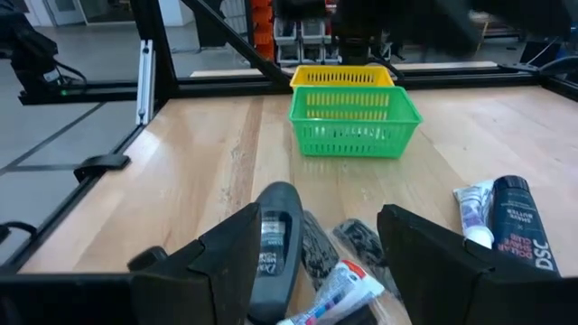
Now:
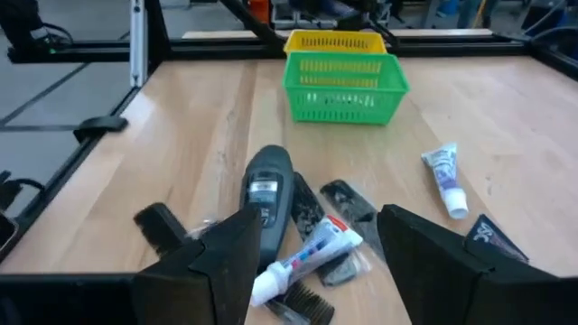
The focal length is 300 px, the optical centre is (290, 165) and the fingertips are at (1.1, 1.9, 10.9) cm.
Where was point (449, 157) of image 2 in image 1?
[481, 193]
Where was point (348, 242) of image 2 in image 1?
[367, 292]
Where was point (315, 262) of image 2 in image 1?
[333, 318]
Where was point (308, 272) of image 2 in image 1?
out of view
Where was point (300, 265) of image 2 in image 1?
[315, 323]
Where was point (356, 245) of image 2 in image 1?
[377, 295]
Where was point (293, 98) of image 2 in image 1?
[300, 132]
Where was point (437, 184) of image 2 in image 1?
[461, 220]
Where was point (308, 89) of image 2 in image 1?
[315, 123]
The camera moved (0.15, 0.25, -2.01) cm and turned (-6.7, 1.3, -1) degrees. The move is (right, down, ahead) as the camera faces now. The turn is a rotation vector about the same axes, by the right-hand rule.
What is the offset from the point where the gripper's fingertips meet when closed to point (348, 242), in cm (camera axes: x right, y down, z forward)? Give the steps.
Same point in image 1: (367, 292)
Lens distortion: small, but the shift is too small to rely on once the turn is undone
Depth by eye ≈ 22.7 cm
Right of the camera = (x − centre x) × depth / focal length = (348 − 290) × 22.7 / 300 = 4.4 cm
Down from the camera = (y − centre y) × depth / focal length = (242 − 165) × 22.7 / 300 = 5.8 cm
Offset = (right, down, depth) − fingertips = (4.4, 5.8, 22.7) − (1.1, 1.9, 10.9) = (3.3, 3.9, 11.8) cm
Between the fingers? no
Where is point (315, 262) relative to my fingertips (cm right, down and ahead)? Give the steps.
Same point in image 1: (333, 318)
Lens distortion: small
With the camera's turn undone = (333, 318) rotated by (6.7, -1.3, 1) degrees = (322, 276)
Disparity in y = 276 − 262 = 14 px
Pixels from centre = 276 − 165 = 111 px
Depth = (focal length × move down − pixels from centre × move ahead) / disparity = (300 × 0.25 − 111 × (-2.01)) / 14 = (75 − (-223.11)) / 14 = 298.11 / 14 = 21.3 cm
Right of the camera = (x − centre x) × depth / focal length = (315 − 290) × 21.3 / 300 = 1.8 cm
Down from the camera = (y − centre y) × depth / focal length = (262 − 165) × 21.3 / 300 = 6.9 cm
Offset = (right, down, depth) − fingertips = (1.8, 6.9, 21.3) − (1.1, 1.9, 10.9) = (0.7, 5.0, 10.4) cm
Between the fingers? no
